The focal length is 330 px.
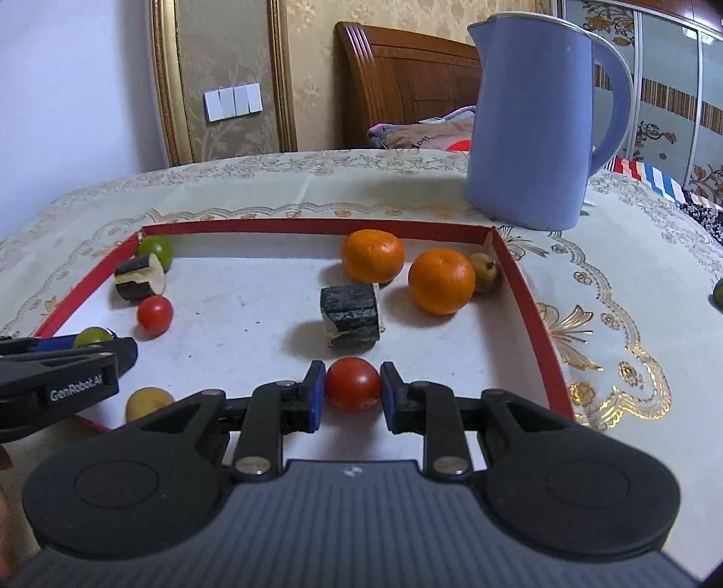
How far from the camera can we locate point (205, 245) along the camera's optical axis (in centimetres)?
28.0

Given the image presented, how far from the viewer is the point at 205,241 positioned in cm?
27.9

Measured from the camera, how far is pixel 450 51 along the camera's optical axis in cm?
125.7

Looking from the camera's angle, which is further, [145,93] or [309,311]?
[145,93]

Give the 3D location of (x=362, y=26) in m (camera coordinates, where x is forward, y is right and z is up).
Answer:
(0.972, 0.042, 0.961)

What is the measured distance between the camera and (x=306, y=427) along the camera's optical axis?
9.5 cm

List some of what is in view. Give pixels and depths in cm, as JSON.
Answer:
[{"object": "blue kettle", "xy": [537, 117], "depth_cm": 26.9}, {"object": "red tomato", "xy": [352, 384], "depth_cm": 13.1}, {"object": "yellowish fruit", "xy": [147, 402], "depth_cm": 13.8}, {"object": "small pear", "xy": [485, 271], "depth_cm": 21.7}, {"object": "dark cylinder block", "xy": [352, 316], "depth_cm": 17.7}]

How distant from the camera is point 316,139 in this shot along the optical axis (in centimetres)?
112.0

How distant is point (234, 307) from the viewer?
0.231 m

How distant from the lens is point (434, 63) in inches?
47.87

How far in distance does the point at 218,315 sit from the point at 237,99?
869 mm

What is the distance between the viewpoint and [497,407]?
7.8 cm

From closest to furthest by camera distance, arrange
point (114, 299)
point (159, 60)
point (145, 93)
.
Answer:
point (114, 299) → point (159, 60) → point (145, 93)

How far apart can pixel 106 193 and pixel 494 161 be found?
671mm

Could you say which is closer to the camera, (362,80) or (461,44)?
(362,80)

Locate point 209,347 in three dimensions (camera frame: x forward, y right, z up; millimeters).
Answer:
(201, -91, -39)

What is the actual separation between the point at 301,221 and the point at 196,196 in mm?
254

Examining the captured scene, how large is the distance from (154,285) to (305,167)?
1.095 feet
